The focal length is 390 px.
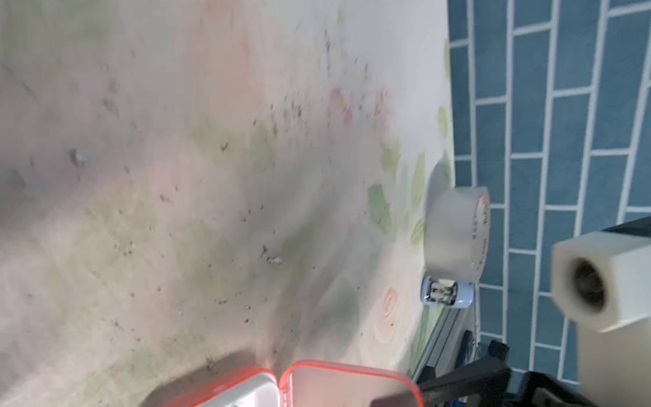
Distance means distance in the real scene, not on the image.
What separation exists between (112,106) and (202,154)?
36 millimetres

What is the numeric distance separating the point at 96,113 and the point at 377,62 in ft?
0.664

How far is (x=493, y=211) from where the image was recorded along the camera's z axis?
0.542 metres

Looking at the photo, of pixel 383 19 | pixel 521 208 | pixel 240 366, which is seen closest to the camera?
pixel 240 366

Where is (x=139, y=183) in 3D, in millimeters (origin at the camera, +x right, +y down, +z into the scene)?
(-63, -5, 138)

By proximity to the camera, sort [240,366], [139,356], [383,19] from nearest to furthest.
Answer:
[139,356] < [240,366] < [383,19]

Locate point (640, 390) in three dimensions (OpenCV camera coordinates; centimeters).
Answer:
(12.1, 6.7, 14.0)

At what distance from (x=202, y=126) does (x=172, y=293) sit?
0.201ft

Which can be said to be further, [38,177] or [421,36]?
[421,36]

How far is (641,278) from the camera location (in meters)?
0.134

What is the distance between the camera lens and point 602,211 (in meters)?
0.478

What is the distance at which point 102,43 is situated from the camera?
0.426 ft

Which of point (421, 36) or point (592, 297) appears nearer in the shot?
point (592, 297)

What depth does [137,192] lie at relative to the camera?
5.40 inches

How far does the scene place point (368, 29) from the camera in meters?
0.276

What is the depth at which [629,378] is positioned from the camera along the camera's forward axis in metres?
0.144

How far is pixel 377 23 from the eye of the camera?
0.940ft

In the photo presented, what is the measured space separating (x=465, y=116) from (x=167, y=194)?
44.7cm

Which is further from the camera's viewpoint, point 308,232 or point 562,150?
point 562,150

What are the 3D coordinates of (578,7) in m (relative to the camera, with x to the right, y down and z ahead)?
(0.250, -0.175, 0.427)

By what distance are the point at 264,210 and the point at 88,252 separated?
83 mm

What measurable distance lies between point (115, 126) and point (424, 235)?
31.7cm

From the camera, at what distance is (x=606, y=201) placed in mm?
472
